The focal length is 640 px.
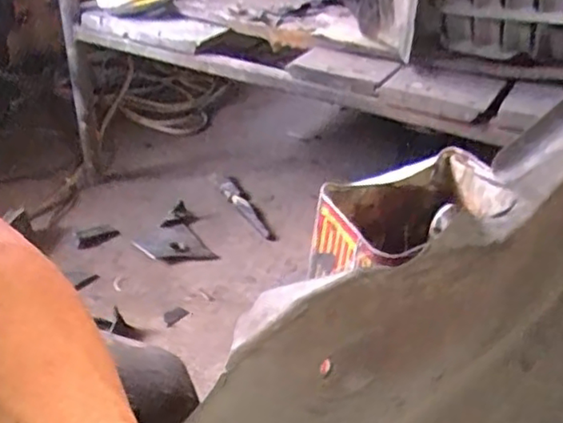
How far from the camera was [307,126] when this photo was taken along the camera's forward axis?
3.696ft

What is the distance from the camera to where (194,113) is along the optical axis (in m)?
1.206

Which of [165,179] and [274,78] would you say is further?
[165,179]

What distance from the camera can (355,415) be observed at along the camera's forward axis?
19.45 inches

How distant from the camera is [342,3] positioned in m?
0.868

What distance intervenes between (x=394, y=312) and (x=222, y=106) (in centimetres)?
85.4

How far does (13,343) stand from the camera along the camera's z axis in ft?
0.817

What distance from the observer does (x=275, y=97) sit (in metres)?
1.180

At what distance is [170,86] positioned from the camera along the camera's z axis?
1.288m

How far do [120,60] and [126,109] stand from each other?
150 mm

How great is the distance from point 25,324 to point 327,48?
1.841 ft

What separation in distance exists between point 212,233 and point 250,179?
154mm

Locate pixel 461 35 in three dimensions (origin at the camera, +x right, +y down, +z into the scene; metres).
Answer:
(0.190, -0.186, 0.685)

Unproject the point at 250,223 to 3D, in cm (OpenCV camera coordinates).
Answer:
(-4.4, 1.8, 90.3)

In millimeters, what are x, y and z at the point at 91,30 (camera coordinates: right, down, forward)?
(-249, -238, 827)

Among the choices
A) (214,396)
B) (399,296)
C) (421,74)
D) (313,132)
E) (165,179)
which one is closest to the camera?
(214,396)

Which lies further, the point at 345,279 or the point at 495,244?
the point at 495,244

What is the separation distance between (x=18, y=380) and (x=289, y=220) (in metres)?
0.662

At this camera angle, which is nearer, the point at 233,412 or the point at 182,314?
the point at 233,412

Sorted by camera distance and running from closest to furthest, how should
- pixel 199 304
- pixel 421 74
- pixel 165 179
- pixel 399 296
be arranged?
pixel 399 296
pixel 421 74
pixel 199 304
pixel 165 179

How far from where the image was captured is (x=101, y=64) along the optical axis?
124.2 cm

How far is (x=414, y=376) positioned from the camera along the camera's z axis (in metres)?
0.501

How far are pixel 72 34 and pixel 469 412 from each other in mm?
680
